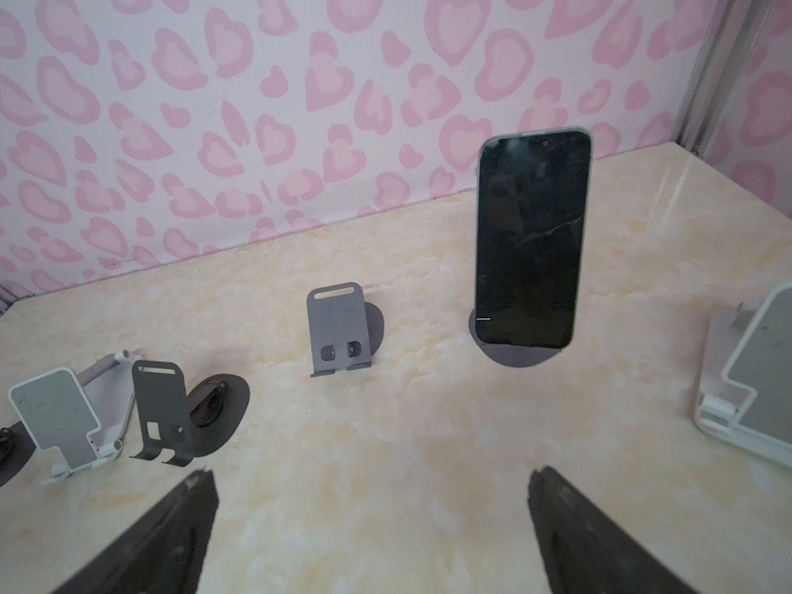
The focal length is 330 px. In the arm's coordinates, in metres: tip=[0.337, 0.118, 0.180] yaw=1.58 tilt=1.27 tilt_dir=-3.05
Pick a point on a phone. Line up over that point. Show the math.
Phone: pixel (532, 168)
Going straight down, the gripper lands at: (439, 583)
Offset right in the image ≈ 0.112 m
Offset up in the image ≈ 0.189 m
Image right, in the arm's axes = (cos(yaw), sin(yaw)) = (cos(1.58), sin(1.58)) = (-0.009, 1.000)
Image up, in the arm's axes = (-sin(yaw), cos(yaw)) = (-1.000, -0.009)
Move = offset right * image right + offset up * image up = 0.112 * (-0.009, 1.000) + 0.189 * (-1.000, -0.009) = (-0.190, 0.110) m
Goal = tip + move = (0.337, 0.118) + (-0.190, 0.110) = (0.147, 0.228) m
Length of the move = sqrt((-0.190)^2 + 0.110^2) = 0.220 m
Lined up to begin with (within 0.02 m)? 0.220 >= 0.02, so no
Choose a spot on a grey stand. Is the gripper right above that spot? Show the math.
Grey stand: pixel (509, 357)
Going straight down, the gripper lands at: (439, 583)
Offset right in the image ≈ 0.086 m
Offset up in the image ≈ 0.145 m
Image right, in the arm's axes = (cos(yaw), sin(yaw)) = (cos(1.58), sin(1.58)) = (-0.009, 1.000)
Image up, in the arm's axes = (-sin(yaw), cos(yaw)) = (-1.000, -0.009)
Move = offset right * image right + offset up * image up = 0.086 * (-0.009, 1.000) + 0.145 * (-1.000, -0.009) = (-0.146, 0.085) m
Goal = tip + move = (0.337, 0.118) + (-0.146, 0.085) = (0.191, 0.203) m
Length of the move = sqrt((-0.146)^2 + 0.085^2) = 0.169 m
Lined up (within 0.02 m)? 0.169 >= 0.02, so no
